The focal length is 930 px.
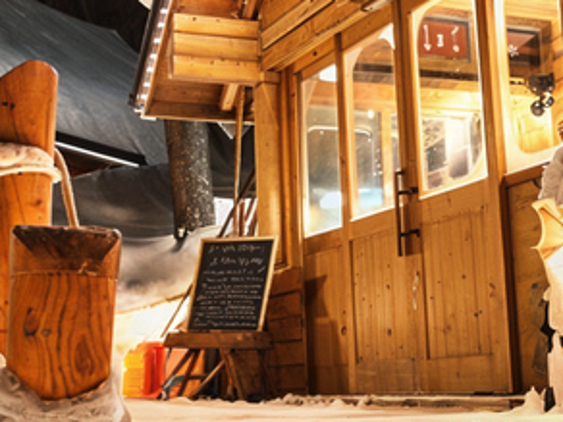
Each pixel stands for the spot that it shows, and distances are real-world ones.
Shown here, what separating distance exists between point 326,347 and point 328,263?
739 millimetres

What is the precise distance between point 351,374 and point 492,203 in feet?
7.66

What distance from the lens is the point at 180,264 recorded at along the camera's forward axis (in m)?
10.3

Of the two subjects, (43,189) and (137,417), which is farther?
(137,417)

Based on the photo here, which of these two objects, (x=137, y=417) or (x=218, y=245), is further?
(x=218, y=245)

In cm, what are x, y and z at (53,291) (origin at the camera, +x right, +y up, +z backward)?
(-50, -17, -204)

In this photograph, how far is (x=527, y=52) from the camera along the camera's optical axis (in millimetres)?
6917

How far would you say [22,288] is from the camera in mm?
2033

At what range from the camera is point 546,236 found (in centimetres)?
487

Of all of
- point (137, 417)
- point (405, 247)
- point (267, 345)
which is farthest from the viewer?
point (267, 345)

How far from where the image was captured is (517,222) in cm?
597

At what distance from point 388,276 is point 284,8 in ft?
9.61

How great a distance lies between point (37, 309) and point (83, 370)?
0.55 ft

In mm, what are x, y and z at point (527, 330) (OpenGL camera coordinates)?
(1509, -729, -5811)

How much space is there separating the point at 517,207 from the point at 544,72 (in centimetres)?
163

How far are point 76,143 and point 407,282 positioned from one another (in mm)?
8477

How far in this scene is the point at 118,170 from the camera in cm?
1250

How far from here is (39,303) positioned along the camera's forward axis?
6.64ft

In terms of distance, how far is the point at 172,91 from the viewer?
10210 millimetres

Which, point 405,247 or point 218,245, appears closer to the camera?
point 405,247

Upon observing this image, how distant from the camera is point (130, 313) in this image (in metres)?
10.4

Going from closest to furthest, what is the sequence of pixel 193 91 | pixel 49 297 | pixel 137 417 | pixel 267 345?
pixel 49 297
pixel 137 417
pixel 267 345
pixel 193 91

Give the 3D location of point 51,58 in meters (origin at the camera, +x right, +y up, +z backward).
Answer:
(-4.06, 2.68, -16.29)
